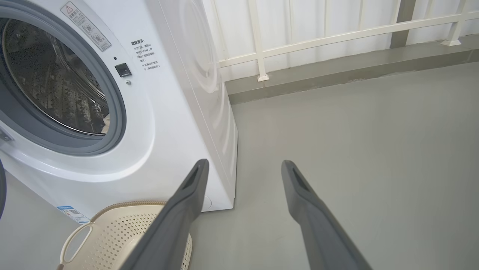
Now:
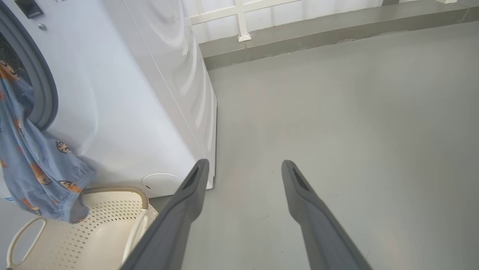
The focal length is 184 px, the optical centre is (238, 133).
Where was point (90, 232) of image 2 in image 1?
[124, 242]
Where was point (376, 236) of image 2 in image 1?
[381, 260]
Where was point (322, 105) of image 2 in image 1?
[333, 139]
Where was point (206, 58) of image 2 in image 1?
[230, 95]
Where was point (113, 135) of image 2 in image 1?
[160, 158]
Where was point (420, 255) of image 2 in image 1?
out of view
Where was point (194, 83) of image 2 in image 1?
[221, 118]
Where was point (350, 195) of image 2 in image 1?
[358, 221]
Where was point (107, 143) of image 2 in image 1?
[155, 164]
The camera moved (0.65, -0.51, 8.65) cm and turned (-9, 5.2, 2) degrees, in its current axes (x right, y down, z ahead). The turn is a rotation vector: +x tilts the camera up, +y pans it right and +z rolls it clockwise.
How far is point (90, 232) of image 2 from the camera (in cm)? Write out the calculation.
Match in image 1: (124, 242)
Lens distortion: too large to triangulate
Estimated depth ≈ 46.7 cm
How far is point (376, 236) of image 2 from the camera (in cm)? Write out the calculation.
Match in image 1: (381, 260)
Lens distortion: too large to triangulate
Estimated depth ≈ 34.0 cm
